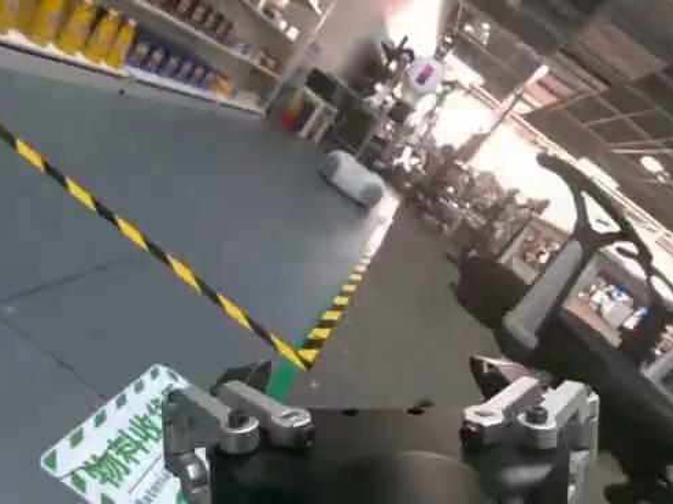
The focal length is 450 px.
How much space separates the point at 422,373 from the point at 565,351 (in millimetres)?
984

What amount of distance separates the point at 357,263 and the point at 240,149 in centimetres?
106.6

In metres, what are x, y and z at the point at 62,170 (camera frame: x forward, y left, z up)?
(1.306, 0.789, 0.234)

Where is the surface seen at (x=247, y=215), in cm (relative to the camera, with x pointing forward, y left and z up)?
(189.4, 37.2, 15.1)

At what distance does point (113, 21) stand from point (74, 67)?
0.280 m

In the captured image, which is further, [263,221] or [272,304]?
[263,221]

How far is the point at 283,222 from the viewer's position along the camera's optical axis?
6.936ft

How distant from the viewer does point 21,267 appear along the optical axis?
90.8 cm

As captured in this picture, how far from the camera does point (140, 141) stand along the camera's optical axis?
1.851m

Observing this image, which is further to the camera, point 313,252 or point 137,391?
point 313,252

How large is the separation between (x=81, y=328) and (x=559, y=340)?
0.882 metres

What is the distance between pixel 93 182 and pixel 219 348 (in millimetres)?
689

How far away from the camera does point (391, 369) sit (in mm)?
1545

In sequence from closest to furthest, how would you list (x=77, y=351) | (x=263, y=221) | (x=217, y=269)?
(x=77, y=351) < (x=217, y=269) < (x=263, y=221)

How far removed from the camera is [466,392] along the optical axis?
1.783 metres

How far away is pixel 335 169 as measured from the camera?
356.6 cm

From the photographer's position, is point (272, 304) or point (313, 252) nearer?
point (272, 304)

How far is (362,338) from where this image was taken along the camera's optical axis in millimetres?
1593

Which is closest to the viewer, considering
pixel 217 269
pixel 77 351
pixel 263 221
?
pixel 77 351

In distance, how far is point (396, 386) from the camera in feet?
4.791

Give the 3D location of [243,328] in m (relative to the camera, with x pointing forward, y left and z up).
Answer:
(1.204, 0.249, -0.204)

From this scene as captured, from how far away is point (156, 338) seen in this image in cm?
96.8

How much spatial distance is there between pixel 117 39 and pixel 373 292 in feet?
5.664
